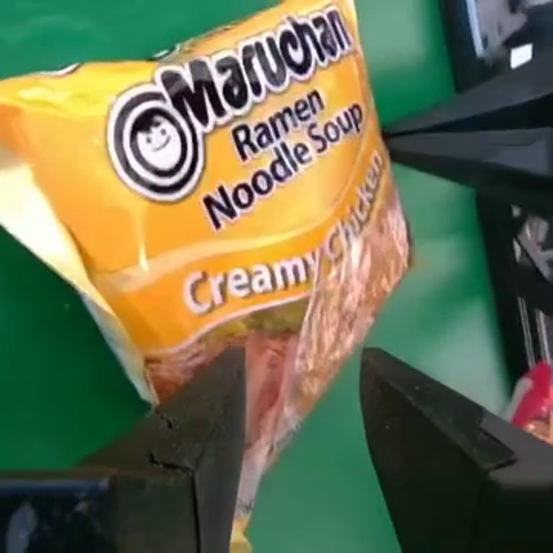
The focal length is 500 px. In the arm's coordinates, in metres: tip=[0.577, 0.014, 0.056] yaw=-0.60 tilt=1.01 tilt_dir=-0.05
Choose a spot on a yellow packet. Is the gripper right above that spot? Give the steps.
Yellow packet: pixel (182, 171)
Spot straight below the gripper: (258, 366)
Error right in the picture ≈ -0.022 m
Error up in the picture ≈ 0.042 m
Picture right, in the arm's axes = (cos(yaw), sin(yaw)) = (cos(-0.60), sin(-0.60)) = (0.825, -0.565)
Picture up, in the arm's axes = (-sin(yaw), cos(yaw)) = (0.565, 0.825)
Move = error right * picture right + error up * picture up = -0.022 * (0.825, -0.565) + 0.042 * (0.565, 0.825) = (0.006, 0.047) m
New position = tip + move = (0.577, 0.014) + (0.006, 0.047) = (0.583, 0.061) m
Length of the move = sqrt(0.006^2 + 0.047^2) = 0.047 m
Lined up (within 0.02 m)? 0.047 >= 0.02, so no
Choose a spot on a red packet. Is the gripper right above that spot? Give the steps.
Red packet: pixel (543, 415)
Spot straight below the gripper: (258, 366)
Error right in the picture ≈ 0.267 m
Error up in the picture ≈ -0.043 m
Picture right, in the arm's axes = (cos(yaw), sin(yaw)) = (cos(-0.60), sin(-0.60)) = (0.825, -0.565)
Picture up, in the arm's axes = (-sin(yaw), cos(yaw)) = (0.565, 0.825)
Move = error right * picture right + error up * picture up = 0.267 * (0.825, -0.565) + (-0.043) * (0.565, 0.825) = (0.196, -0.186) m
New position = tip + move = (0.577, 0.014) + (0.196, -0.186) = (0.773, -0.172) m
Length of the move = sqrt(0.196^2 + (-0.186)^2) = 0.270 m
Lined up (within 0.02 m)? 0.270 >= 0.02, so no
